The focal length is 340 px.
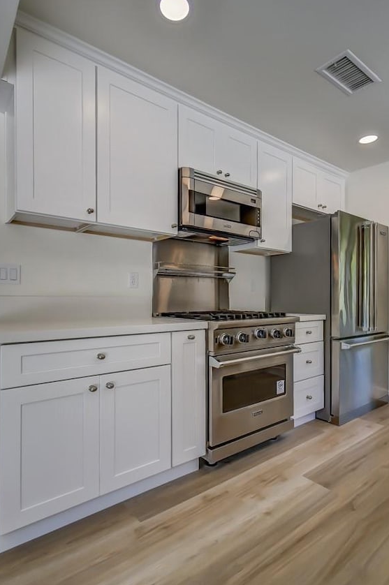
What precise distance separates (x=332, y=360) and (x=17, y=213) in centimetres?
262

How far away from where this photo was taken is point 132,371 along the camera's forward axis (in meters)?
1.79

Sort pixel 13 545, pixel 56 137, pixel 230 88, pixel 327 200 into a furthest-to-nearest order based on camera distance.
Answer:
pixel 327 200 → pixel 230 88 → pixel 56 137 → pixel 13 545

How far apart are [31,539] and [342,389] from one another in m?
2.47

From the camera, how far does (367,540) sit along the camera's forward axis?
59.7 inches

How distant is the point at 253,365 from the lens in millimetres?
2290

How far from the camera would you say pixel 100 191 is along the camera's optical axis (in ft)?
6.57

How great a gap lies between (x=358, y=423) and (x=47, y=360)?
2657mm

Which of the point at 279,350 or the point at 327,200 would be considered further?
the point at 327,200

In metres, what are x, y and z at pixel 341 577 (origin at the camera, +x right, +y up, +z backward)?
(0.58, -1.12, -1.31)

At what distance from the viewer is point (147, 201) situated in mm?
2195

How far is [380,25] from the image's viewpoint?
5.71 feet

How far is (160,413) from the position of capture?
188 centimetres

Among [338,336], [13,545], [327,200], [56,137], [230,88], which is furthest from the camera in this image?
[327,200]

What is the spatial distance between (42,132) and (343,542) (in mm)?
2459

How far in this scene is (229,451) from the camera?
2.17m

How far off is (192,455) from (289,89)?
7.99 ft

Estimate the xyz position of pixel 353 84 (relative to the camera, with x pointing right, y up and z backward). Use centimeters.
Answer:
(105, 136, -223)

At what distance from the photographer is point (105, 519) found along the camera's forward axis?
1687 mm

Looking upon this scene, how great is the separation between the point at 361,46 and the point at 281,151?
1.20 m

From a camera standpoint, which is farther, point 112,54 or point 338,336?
point 338,336

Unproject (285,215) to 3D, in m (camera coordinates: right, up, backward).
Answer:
(0.84, 0.71, -3.12)

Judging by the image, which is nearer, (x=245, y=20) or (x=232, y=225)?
(x=245, y=20)
